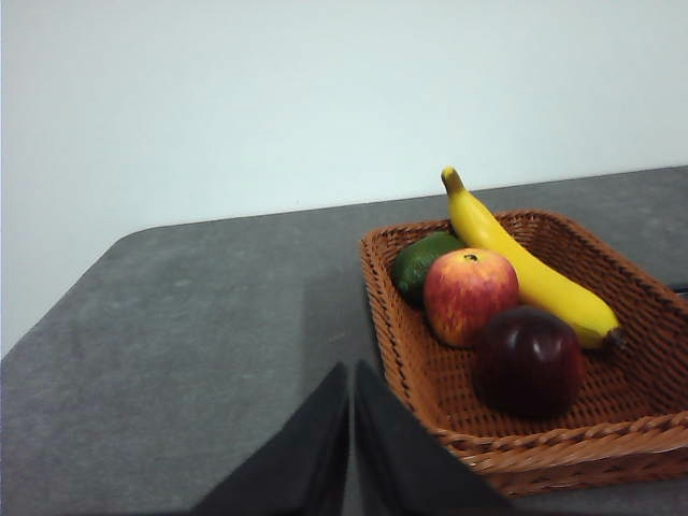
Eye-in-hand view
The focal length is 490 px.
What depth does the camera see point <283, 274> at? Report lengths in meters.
0.543 m
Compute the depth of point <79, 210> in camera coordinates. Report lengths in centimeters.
70.7 cm
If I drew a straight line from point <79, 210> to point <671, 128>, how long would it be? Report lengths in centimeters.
89.3 cm
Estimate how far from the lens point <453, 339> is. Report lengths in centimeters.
35.7 cm
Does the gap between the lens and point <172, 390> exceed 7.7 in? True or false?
true
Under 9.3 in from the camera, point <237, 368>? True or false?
false
